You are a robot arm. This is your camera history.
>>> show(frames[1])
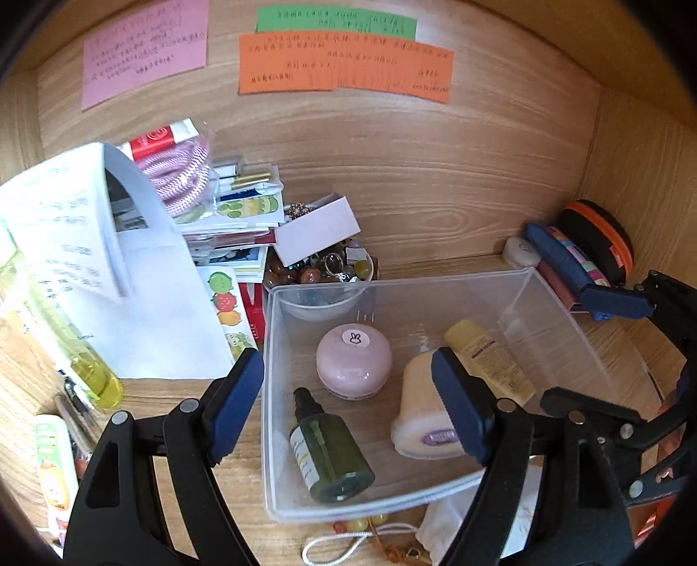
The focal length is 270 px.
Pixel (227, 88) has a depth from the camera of 173 mm.
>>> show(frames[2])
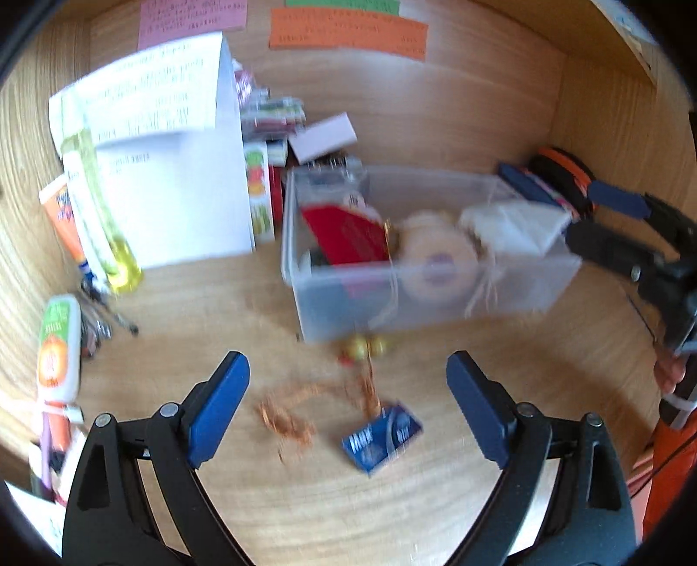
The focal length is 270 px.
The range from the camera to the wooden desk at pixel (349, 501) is 117 mm.
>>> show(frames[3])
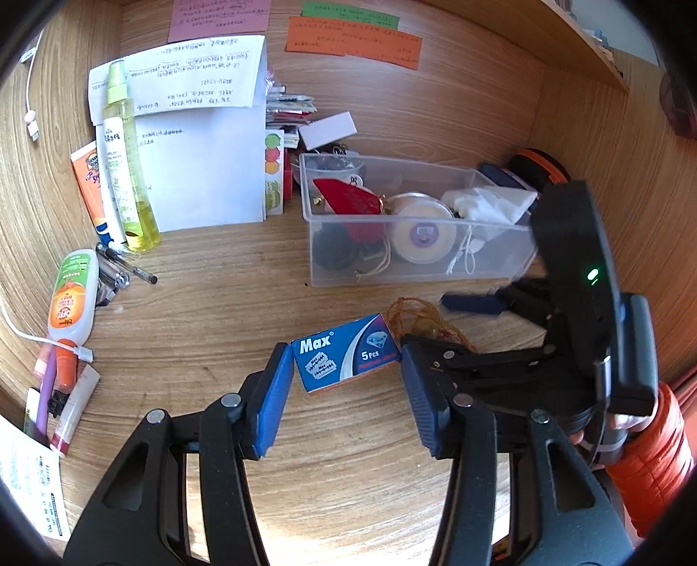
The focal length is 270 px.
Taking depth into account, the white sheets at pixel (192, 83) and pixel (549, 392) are 327 mm apart.
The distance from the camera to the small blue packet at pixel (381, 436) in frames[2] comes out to 142 mm.
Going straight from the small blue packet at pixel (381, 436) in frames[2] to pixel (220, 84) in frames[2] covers 270 mm.
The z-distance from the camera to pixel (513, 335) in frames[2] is 210 mm.
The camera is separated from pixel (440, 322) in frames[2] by 211 mm.
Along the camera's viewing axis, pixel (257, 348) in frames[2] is 189 mm out.
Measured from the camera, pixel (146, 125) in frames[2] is 129 mm away.
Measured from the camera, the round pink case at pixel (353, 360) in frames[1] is 192 mm away.
